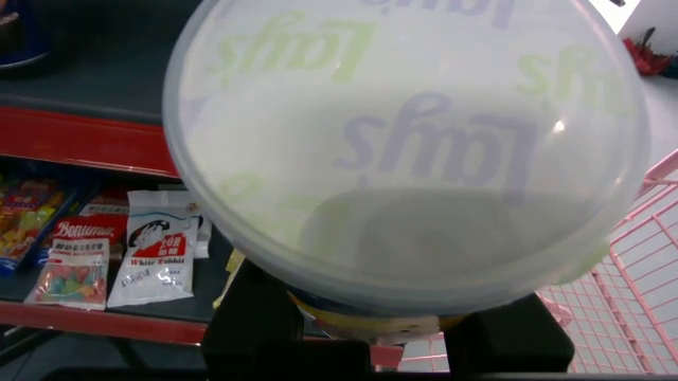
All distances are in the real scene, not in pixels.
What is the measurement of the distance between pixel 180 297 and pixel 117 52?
1.342ft

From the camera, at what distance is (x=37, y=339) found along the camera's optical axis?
90.4 centimetres

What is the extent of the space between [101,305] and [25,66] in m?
0.42

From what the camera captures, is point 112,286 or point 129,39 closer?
point 129,39

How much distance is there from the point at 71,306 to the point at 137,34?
1.541ft

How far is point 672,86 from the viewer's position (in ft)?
7.90

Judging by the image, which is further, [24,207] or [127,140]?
[24,207]

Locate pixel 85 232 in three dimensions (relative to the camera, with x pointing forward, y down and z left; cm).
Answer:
(62.3, 7.3, 44.9)

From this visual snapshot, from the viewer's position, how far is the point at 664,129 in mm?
2072

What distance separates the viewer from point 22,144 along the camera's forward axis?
26.7 cm

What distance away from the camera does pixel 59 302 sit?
57.6cm

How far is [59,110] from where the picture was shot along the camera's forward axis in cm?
26.4

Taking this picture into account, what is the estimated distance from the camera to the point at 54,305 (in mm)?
575

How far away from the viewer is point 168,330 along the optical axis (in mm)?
576

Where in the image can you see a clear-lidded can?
(408, 138)

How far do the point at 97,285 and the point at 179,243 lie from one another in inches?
5.66

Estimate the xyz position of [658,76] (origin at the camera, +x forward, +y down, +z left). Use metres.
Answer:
(2.486, -0.834, -2.331)

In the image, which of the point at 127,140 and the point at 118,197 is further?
the point at 118,197
